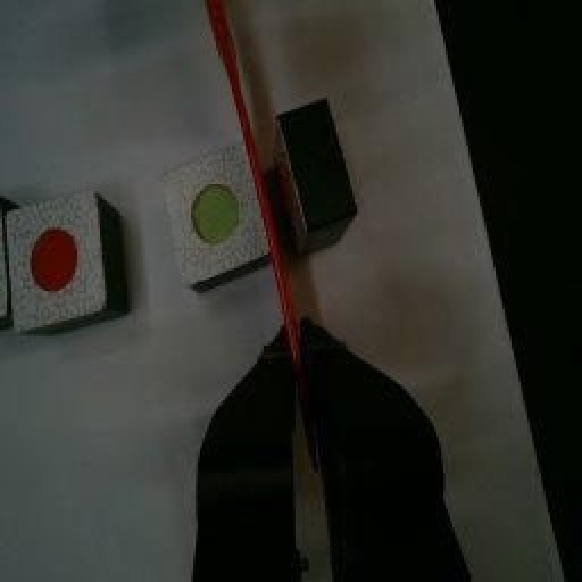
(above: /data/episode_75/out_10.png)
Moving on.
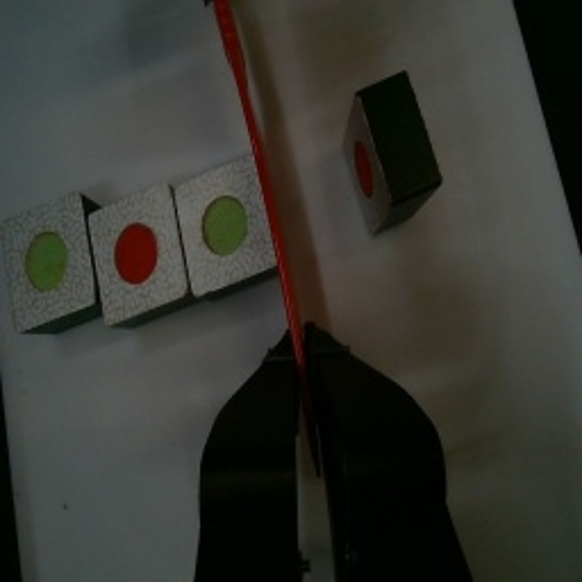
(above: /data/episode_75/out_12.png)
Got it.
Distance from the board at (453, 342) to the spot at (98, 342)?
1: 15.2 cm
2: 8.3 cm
1
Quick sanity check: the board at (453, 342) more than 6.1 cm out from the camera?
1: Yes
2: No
1
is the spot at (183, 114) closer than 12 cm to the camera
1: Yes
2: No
2
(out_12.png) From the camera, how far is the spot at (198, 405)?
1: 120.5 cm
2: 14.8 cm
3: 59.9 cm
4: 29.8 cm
2
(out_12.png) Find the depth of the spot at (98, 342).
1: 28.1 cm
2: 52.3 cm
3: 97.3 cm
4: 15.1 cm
4
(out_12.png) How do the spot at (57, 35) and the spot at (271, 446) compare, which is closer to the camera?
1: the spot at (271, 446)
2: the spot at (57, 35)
1
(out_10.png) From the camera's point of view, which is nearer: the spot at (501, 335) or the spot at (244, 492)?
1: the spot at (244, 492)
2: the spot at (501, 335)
1
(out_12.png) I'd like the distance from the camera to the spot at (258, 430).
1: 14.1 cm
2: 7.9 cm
2
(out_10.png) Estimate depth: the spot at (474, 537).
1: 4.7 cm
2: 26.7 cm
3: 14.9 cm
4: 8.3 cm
3
